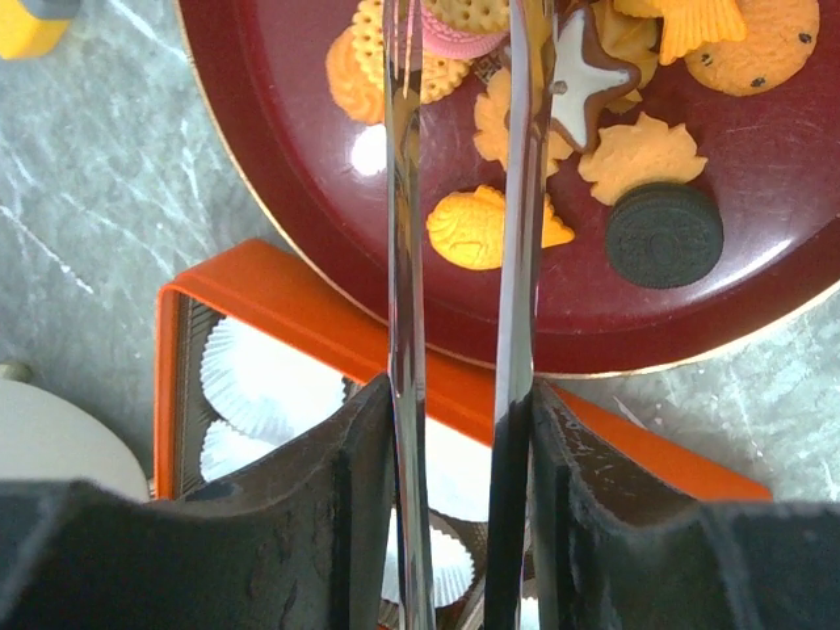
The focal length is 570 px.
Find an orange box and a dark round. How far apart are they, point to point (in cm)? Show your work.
Orange box: pixel (255, 285), depth ≈ 27.8 cm
Dark round: pixel (664, 236), depth ≈ 21.8 cm
Offset across the image ≈ 18.3 cm
Depth offset = 27.8 − 21.8 = 6.0 cm
Total distance = √(offset across the image² + depth offset²) = √(18.3² + 6.0²) = 19.3 cm
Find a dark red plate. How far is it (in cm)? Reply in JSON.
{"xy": [831, 151], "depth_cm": 20.5}
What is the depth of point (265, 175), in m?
0.268
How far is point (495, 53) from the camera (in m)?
0.216
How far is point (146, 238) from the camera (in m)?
0.338
